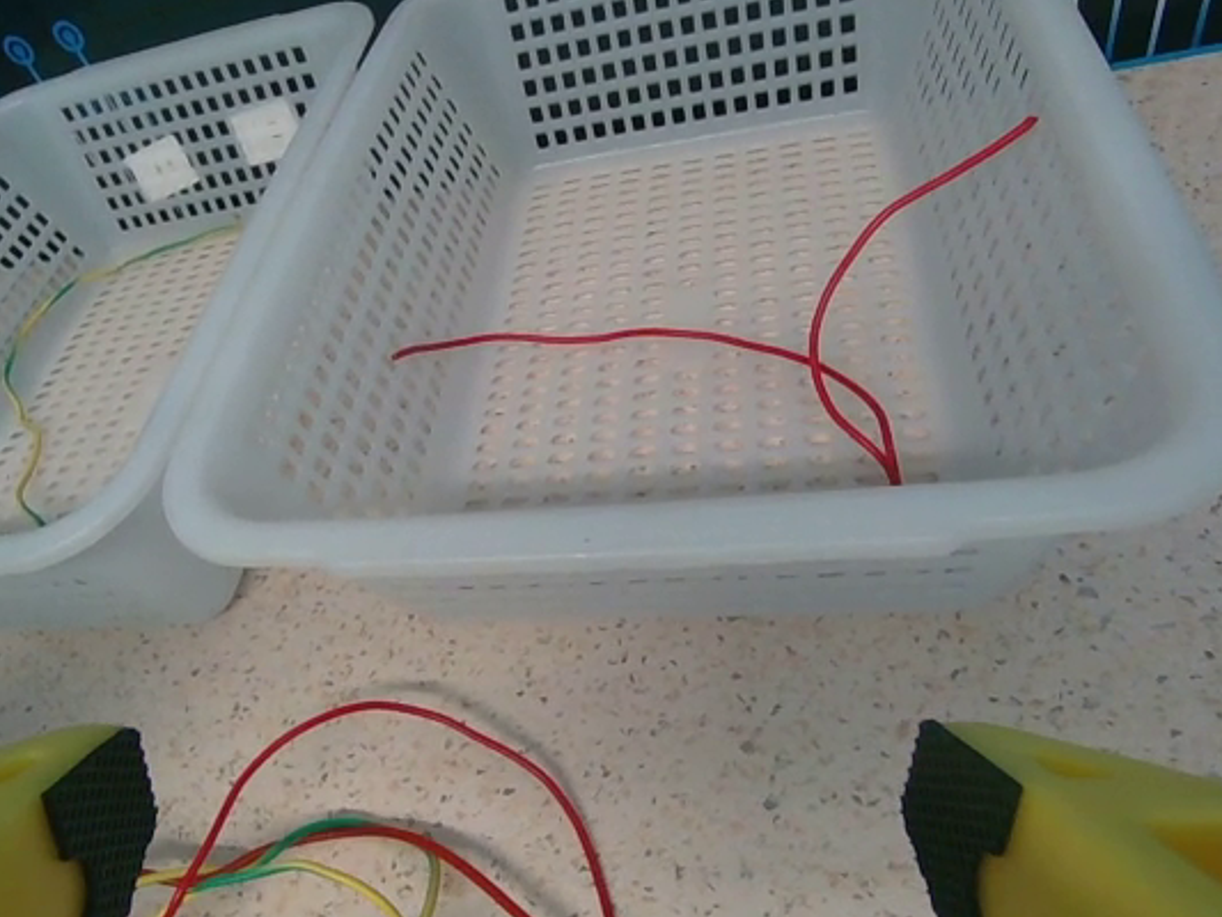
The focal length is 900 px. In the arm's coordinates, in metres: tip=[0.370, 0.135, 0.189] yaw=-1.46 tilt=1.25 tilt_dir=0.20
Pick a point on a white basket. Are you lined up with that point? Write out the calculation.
White basket: at (638, 124)
Spot straight below the gripper: below the picture
Gap right in the picture ≈ 0.026 m
Gap up in the picture ≈ 0.402 m
Picture right, in the arm's axes = (cos(yaw), sin(yaw)) = (cos(-1.46), sin(-1.46)) = (0.111, -0.994)
Picture up, in the arm's axes = (-sin(yaw), cos(yaw)) = (0.994, 0.111)
Move = gap right × picture right + gap up × picture up = 0.026 × (0.111, -0.994) + 0.402 × (0.994, 0.111) = (0.402, 0.019) m
Goal = tip + move = (0.370, 0.135) + (0.402, 0.019) = (0.772, 0.154) m
Distance to move = √(0.402² + 0.019²) = 0.402 m
Lined up (within 0.02 m)? 0.402 ≥ 0.02, so no
